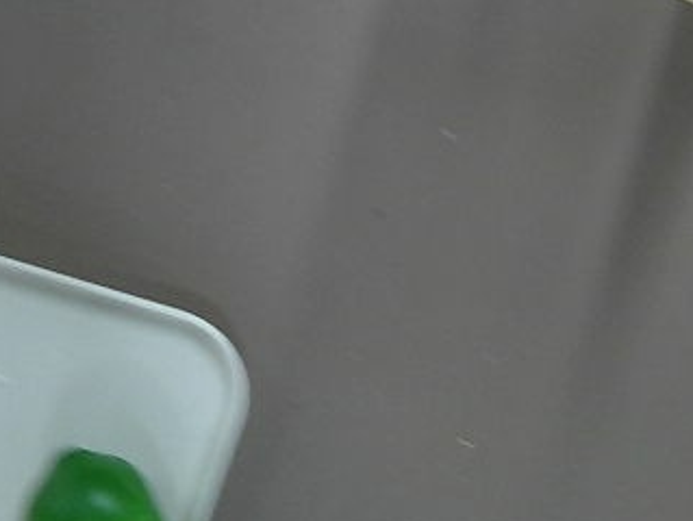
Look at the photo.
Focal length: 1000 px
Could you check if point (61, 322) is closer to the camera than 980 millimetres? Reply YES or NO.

YES

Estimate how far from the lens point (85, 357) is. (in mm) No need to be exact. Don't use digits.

three hundred ninety-four millimetres

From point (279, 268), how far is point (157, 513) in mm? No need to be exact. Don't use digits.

one hundred six millimetres

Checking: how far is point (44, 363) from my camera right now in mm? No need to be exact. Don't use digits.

three hundred ninety-two millimetres

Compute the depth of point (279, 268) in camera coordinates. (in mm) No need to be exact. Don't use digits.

four hundred four millimetres

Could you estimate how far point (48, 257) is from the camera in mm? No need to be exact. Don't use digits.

three hundred ninety-one millimetres

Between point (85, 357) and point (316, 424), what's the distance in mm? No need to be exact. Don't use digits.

ninety-six millimetres

